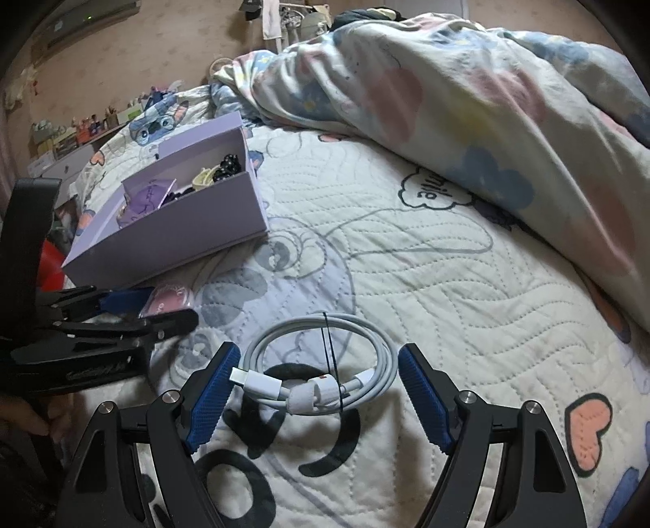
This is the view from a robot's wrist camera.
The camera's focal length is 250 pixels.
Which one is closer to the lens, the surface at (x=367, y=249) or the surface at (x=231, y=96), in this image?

surface at (x=367, y=249)

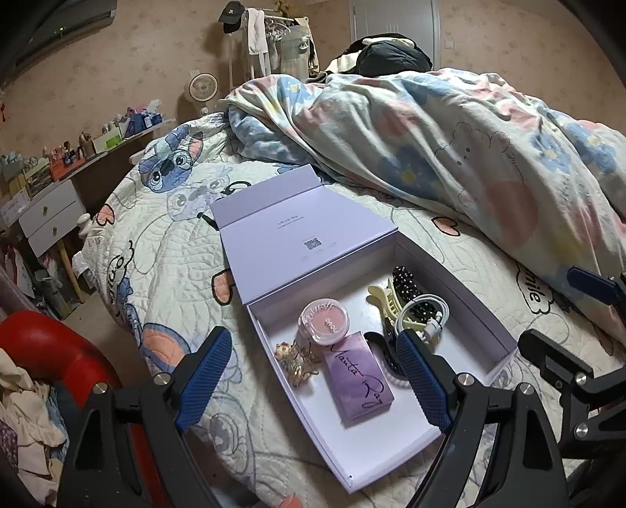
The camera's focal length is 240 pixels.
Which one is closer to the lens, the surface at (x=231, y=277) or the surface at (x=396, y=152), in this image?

surface at (x=231, y=277)

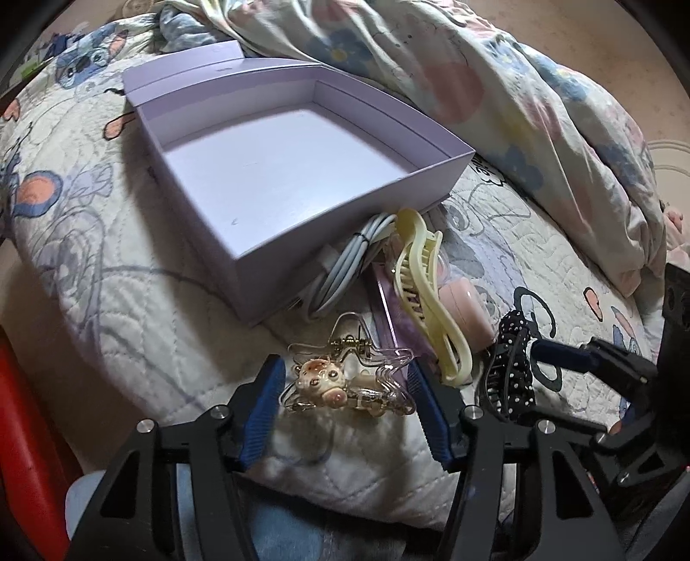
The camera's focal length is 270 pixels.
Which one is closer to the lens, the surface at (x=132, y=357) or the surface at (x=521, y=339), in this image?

surface at (x=132, y=357)

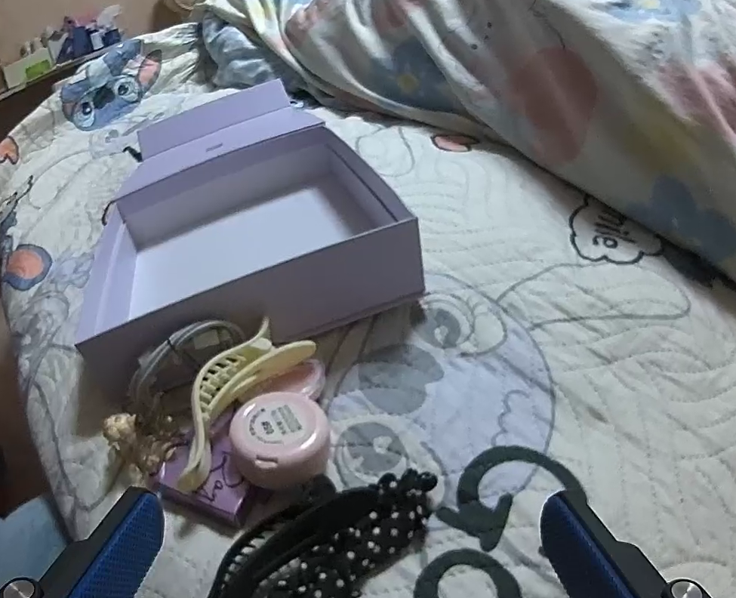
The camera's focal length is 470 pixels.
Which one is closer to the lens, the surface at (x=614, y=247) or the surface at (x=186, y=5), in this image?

surface at (x=614, y=247)

